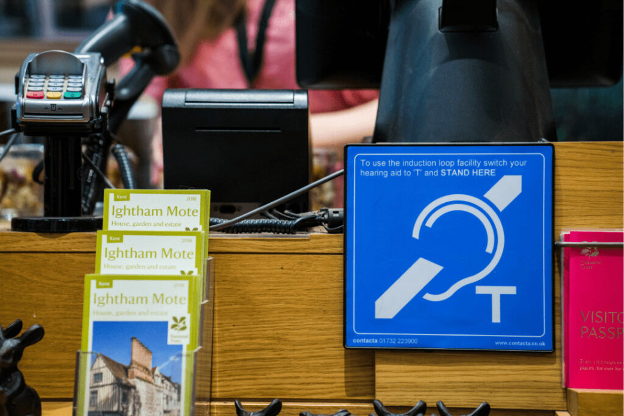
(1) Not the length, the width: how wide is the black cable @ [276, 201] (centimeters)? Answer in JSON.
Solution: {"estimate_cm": 0.6}
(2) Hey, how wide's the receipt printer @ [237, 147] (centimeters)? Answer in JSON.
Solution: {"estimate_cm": 14.0}
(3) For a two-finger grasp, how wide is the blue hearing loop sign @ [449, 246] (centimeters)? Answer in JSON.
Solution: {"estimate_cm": 18.8}
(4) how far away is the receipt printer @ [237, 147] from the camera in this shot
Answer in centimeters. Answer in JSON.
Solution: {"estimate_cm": 97.9}
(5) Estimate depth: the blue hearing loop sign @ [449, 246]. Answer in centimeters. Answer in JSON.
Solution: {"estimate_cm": 82.3}
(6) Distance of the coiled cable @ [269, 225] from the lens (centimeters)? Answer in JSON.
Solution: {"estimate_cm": 89.2}
